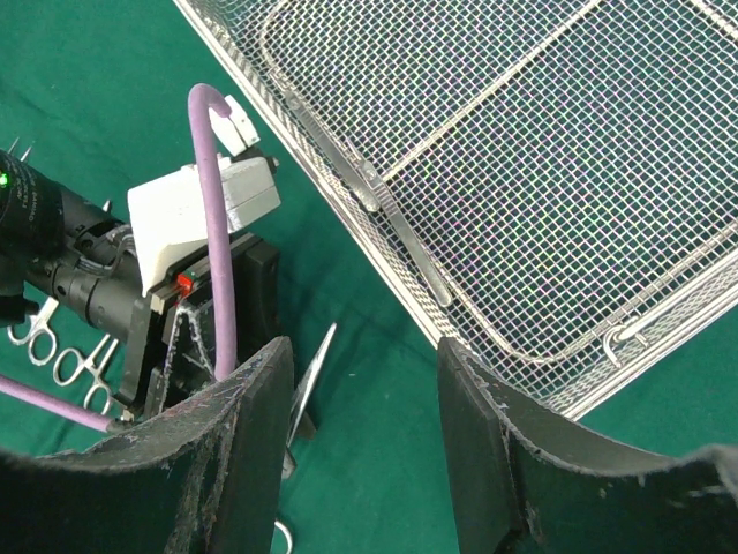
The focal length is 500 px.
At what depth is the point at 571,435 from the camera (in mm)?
77

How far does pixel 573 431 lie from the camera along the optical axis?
8.1cm

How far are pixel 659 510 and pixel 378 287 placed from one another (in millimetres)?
274

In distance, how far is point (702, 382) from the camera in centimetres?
25.8

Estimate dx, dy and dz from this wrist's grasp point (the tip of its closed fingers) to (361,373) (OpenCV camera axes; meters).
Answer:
(-0.003, 0.038, 0.161)

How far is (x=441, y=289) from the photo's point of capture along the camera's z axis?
0.978 feet

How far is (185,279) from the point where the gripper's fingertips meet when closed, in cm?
12.1

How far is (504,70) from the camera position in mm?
307

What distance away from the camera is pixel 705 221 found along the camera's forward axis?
26.8cm

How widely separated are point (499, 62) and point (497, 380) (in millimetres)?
260

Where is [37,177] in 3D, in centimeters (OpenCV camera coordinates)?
(-15.5, -4.7, 23.4)

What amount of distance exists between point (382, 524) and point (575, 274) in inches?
7.30

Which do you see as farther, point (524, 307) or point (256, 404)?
point (524, 307)

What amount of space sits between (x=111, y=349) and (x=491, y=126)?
0.993 ft

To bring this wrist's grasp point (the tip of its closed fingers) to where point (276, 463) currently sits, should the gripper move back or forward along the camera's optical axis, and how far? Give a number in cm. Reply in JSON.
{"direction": "back", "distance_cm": 2.9}

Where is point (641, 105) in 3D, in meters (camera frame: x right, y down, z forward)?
(0.157, -0.098, 0.282)

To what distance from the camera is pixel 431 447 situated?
0.292m

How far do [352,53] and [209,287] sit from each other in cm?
19.7

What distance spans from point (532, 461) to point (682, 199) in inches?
10.41

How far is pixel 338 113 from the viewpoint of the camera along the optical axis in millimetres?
337

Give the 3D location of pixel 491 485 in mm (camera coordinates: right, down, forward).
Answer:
(20, 34, 81)

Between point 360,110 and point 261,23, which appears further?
point 261,23

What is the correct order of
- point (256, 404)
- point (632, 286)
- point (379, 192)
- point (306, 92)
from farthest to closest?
point (306, 92)
point (379, 192)
point (632, 286)
point (256, 404)

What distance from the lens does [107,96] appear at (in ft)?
1.297

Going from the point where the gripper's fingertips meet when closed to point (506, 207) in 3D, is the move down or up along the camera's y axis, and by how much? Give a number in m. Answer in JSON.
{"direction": "up", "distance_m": 0.063}

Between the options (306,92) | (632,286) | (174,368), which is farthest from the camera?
(306,92)
